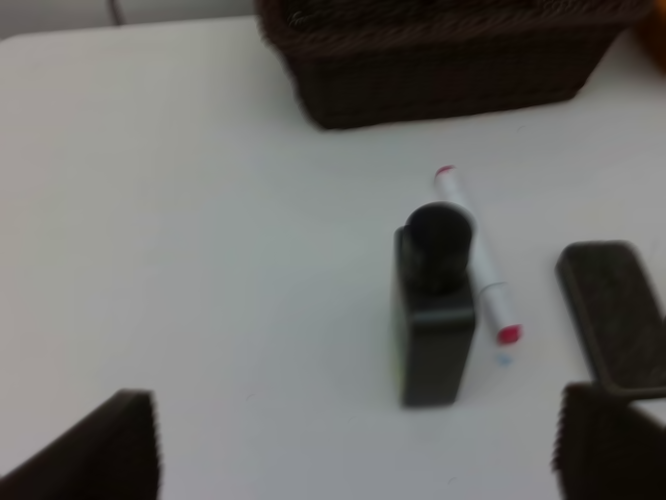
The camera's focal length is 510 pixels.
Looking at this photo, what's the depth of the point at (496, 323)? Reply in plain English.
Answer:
About 14.5 inches.
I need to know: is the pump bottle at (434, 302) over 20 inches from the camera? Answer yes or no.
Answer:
no
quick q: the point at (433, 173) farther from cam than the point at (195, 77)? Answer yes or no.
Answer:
no
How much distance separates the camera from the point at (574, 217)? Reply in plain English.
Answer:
The camera is 17.3 inches from the point at (574, 217).
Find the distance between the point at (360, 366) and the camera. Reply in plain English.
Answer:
I'd estimate 14.2 inches.
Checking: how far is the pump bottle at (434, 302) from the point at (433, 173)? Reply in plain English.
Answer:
Roughly 9.2 inches.
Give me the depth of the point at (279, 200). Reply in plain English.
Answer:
18.0 inches or so.
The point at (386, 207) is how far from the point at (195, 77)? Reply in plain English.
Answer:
Roughly 11.0 inches in a straight line.
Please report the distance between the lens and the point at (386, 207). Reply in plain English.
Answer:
Depth: 17.7 inches.
